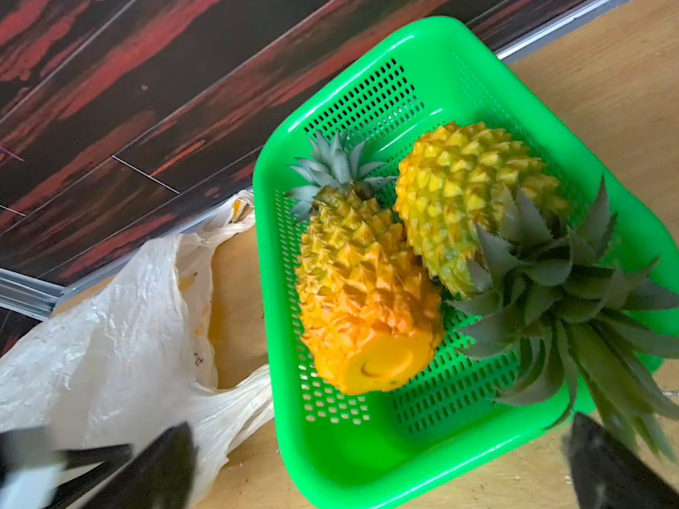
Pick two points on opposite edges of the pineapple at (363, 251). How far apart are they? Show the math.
Physical size ≈ 21.7 cm
Edges: (352, 151), (379, 390)
Size in pixels = √((379 − 352)² + (390 − 151)²) = 241 px
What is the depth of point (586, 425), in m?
0.10
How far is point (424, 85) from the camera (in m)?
0.42
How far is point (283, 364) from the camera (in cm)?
29.5
